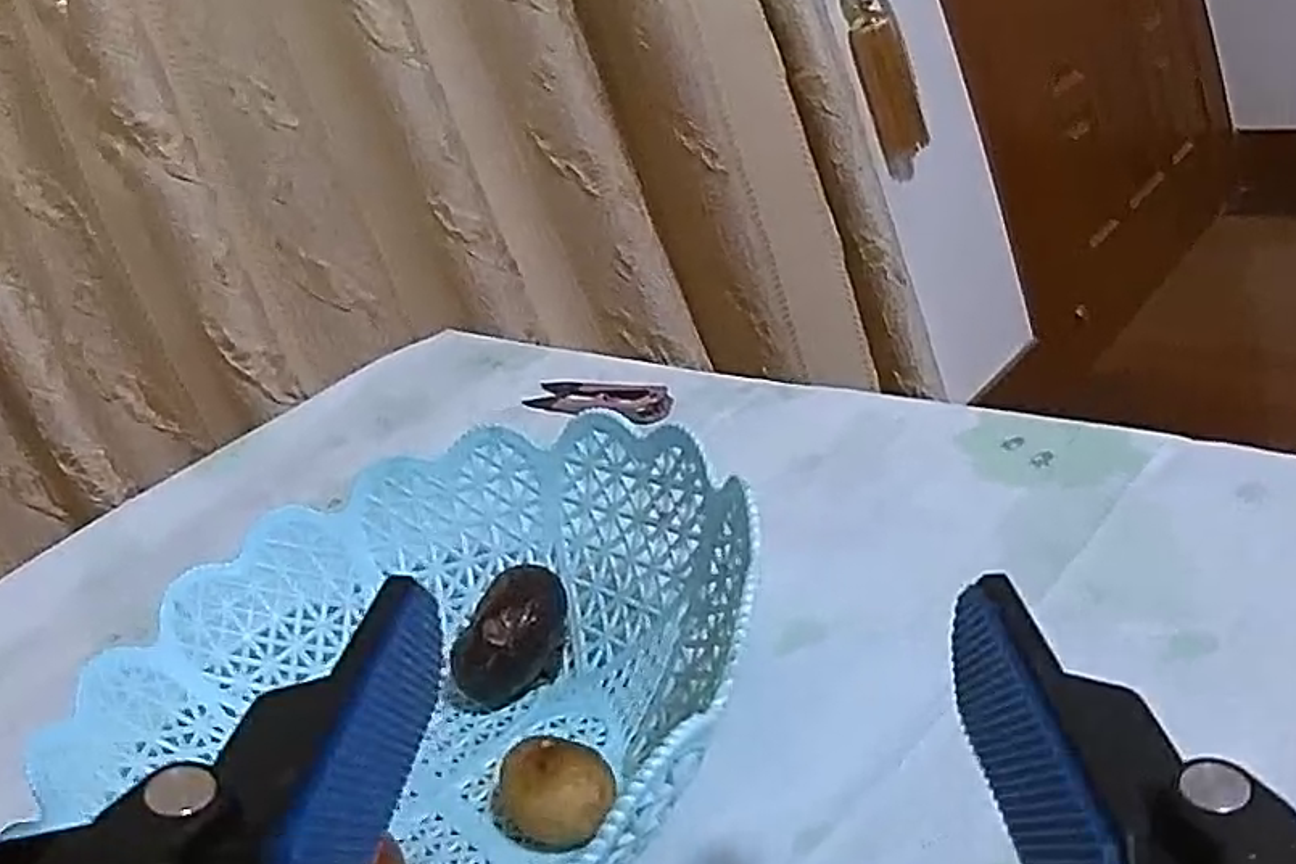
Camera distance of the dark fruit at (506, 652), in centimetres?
25.6 cm
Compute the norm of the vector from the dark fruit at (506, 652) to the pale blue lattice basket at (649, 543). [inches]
2.0 in
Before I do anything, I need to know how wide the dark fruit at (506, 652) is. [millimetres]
28 mm
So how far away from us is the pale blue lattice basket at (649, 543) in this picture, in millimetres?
272 mm
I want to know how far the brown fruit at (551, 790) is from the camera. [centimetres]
20.2 cm
